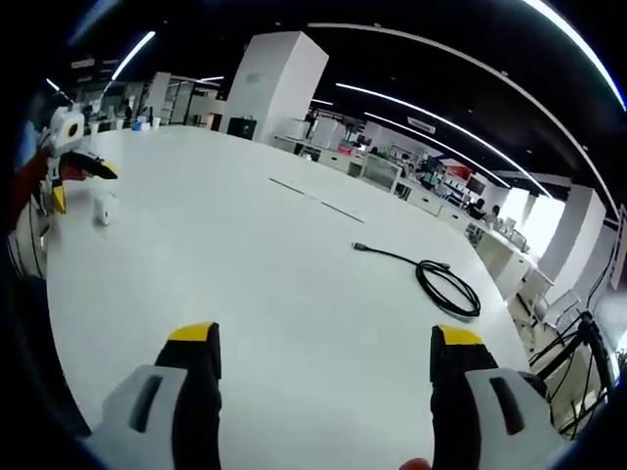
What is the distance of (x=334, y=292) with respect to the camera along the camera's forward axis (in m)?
0.241

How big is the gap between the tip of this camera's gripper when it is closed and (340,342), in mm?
68

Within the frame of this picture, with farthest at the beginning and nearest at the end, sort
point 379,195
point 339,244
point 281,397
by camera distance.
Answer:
1. point 379,195
2. point 339,244
3. point 281,397

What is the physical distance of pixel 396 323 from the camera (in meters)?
0.223

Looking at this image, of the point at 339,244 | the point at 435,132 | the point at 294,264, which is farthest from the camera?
the point at 435,132

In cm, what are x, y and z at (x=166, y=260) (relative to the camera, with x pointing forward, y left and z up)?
(18.2, 17.8, -2.6)

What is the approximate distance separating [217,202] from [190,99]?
26.322 ft

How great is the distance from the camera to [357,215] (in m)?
0.520

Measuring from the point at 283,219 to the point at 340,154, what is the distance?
2.281 metres

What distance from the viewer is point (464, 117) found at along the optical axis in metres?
3.137

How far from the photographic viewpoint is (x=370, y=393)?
0.444 ft

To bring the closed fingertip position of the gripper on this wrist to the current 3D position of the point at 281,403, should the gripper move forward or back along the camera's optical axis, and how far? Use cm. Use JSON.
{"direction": "back", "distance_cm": 1.8}

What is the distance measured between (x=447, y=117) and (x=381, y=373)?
17.826 feet

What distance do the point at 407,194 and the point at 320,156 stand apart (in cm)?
114.0

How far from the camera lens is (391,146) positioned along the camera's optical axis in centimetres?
559.4

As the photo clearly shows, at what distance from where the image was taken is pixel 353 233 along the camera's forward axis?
1.366 feet

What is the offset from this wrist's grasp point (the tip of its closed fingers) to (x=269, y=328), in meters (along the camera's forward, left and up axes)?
(0.040, 0.060, -0.026)

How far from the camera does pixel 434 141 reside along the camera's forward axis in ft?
17.095

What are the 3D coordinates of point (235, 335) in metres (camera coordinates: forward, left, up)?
(0.148, 0.074, -0.082)

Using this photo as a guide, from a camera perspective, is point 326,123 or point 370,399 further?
point 326,123

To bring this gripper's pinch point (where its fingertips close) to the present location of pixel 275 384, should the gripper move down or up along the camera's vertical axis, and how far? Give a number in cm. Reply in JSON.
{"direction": "down", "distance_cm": 5.4}

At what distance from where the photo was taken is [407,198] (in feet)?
7.239

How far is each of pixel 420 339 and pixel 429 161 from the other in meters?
6.134

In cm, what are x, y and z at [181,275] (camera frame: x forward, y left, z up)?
(17.6, 14.9, -3.9)

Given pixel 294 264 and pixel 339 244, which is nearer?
pixel 294 264

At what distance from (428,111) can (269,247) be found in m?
5.320

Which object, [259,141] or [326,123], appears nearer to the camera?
[326,123]
